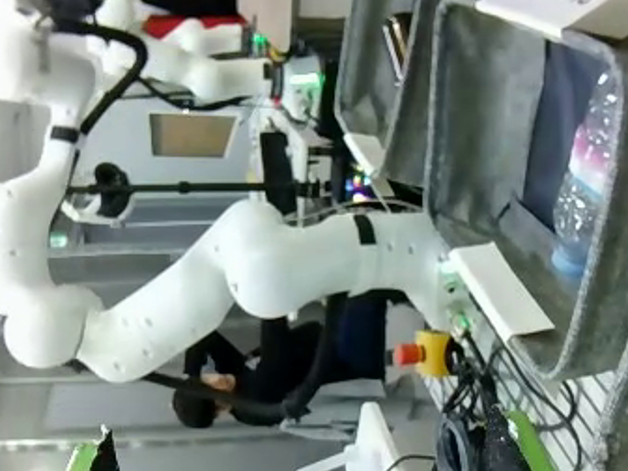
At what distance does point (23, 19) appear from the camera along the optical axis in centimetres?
79.4

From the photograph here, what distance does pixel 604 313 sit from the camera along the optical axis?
1.183 feet

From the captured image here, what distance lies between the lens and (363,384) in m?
1.433

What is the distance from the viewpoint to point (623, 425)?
12.33 inches

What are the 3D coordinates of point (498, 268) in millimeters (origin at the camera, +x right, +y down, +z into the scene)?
(138, 23, 497)

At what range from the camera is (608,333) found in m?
0.366

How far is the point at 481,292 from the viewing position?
1.550ft

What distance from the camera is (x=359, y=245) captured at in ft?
2.912

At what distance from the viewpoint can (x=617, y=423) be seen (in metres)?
0.312

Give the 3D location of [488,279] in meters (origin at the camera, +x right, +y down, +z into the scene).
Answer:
(0.127, 0.030, 0.484)

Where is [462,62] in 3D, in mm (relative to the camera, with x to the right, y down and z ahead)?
(131, -153, 580)

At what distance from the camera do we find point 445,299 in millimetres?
909
